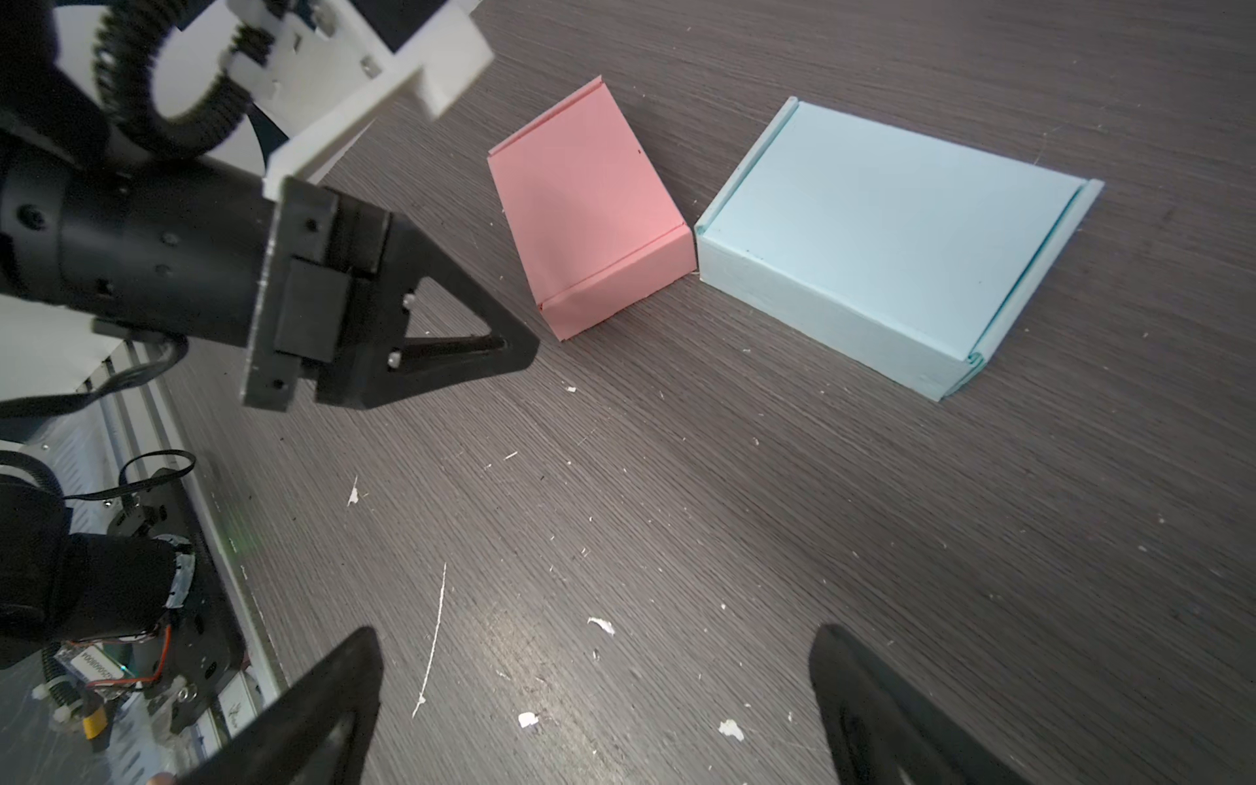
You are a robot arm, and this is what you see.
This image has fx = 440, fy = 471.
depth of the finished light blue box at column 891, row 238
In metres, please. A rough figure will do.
0.22 m

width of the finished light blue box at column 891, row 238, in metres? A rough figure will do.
0.15 m

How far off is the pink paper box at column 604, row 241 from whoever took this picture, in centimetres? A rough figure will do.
28 cm

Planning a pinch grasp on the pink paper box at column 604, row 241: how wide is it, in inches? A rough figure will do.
4 in

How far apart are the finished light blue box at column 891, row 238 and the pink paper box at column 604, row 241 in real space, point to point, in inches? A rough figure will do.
6 in

